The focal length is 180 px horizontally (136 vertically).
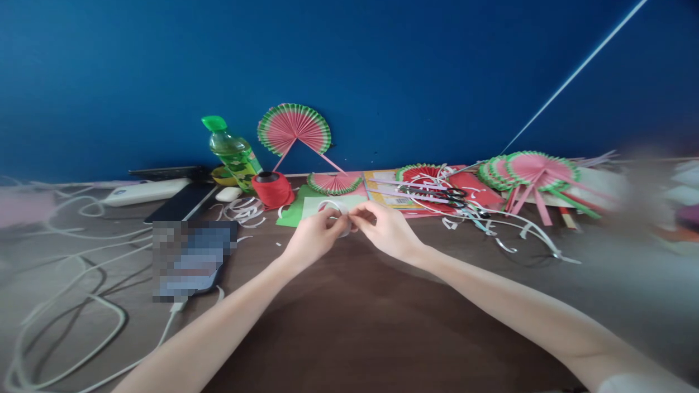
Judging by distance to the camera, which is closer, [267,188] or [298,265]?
[298,265]

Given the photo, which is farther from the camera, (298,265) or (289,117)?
(289,117)

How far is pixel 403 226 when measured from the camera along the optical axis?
0.226m

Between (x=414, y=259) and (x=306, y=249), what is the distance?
5.14 inches

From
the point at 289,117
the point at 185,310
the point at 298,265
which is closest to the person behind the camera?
the point at 298,265

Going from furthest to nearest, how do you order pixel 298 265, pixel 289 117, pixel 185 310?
pixel 289 117, pixel 185 310, pixel 298 265

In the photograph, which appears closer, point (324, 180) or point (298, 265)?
point (298, 265)

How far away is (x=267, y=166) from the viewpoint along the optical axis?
865mm

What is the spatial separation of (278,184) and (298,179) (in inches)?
4.55

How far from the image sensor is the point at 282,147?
39.4 cm

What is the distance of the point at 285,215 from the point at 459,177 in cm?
43.1

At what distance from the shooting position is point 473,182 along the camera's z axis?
0.438 metres

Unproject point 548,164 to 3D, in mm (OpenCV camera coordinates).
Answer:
(449, -97, 415)

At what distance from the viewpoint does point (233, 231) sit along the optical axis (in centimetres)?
33.0

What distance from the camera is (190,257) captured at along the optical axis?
0.276 m

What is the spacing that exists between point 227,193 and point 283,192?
5.71 inches

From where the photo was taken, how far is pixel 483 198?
1.300ft

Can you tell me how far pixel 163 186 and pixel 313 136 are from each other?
378mm

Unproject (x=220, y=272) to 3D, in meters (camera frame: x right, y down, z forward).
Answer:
(-0.198, 0.156, 0.266)

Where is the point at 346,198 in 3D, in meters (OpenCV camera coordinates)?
(-0.008, 0.007, 0.403)

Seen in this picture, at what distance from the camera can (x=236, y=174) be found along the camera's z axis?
359 millimetres

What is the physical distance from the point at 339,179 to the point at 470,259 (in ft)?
1.100

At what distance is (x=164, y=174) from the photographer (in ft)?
1.331
